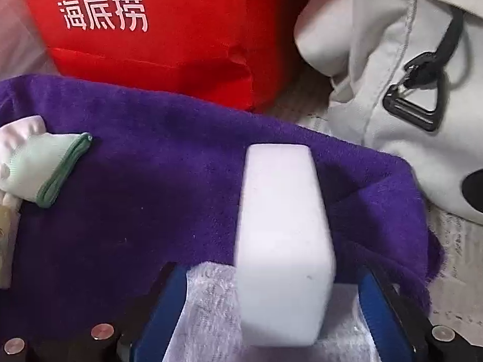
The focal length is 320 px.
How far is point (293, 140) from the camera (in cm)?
18.4
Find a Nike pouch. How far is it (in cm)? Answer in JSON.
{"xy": [473, 58], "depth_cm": 12.2}
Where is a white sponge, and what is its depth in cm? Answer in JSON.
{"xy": [285, 260], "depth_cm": 9.7}
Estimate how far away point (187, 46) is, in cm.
17.7
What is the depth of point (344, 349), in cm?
11.2
